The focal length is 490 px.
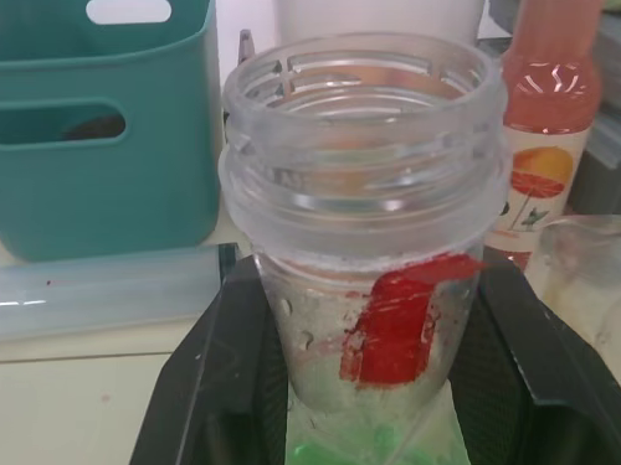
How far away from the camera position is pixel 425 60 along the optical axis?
2.97 inches

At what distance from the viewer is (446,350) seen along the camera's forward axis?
69 millimetres

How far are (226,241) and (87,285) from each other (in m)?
0.096

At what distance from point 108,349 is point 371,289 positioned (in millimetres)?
256

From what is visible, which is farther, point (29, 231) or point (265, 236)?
point (29, 231)

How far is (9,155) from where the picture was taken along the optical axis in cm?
27.4

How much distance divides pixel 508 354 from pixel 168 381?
42 mm

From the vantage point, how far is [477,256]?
0.217ft

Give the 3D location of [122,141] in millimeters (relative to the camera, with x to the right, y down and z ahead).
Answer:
(-106, -51, 275)

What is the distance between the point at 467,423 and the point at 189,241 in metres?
0.278

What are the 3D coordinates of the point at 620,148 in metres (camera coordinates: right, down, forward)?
(0.173, -0.047, 0.267)

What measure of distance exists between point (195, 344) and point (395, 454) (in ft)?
0.137

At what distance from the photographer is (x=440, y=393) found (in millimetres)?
78

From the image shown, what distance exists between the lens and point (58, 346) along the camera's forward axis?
0.280 m

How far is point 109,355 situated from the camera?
0.274 meters

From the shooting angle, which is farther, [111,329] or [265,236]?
[111,329]

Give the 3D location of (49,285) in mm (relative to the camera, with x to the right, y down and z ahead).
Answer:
(-163, 33, 307)

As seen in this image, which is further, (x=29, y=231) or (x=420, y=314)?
(x=29, y=231)

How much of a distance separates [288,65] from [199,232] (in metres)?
0.266

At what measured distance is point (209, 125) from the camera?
30.1 cm

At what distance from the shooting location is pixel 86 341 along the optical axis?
0.282 metres
